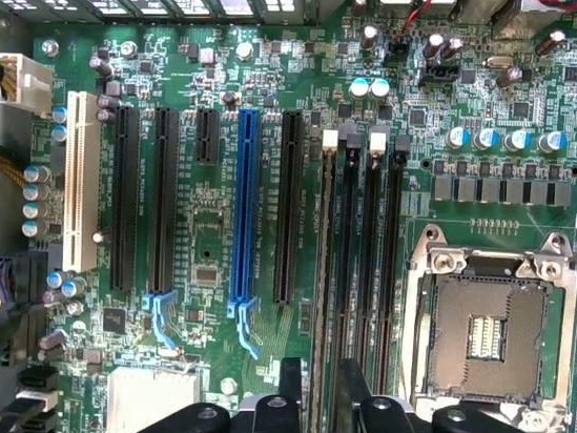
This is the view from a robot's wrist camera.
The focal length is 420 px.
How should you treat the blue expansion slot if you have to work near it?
Avoid pressing or prying sideways on it, and take care not to snap the light blue latch at its lower end.
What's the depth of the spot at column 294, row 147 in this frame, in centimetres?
It's roughly 19.2 centimeters from the lens.
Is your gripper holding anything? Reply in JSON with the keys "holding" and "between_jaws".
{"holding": "unclear", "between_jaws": "long thin upright strip"}
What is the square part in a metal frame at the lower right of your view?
It is a CPU socket.
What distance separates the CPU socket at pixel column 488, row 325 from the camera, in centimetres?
Somewhere near 19.3 centimeters.
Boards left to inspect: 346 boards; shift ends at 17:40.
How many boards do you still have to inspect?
I still have 346 boards to inspect.
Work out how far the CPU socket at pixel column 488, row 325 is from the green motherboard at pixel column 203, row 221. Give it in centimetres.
Around 14.5 centimeters, point to point.
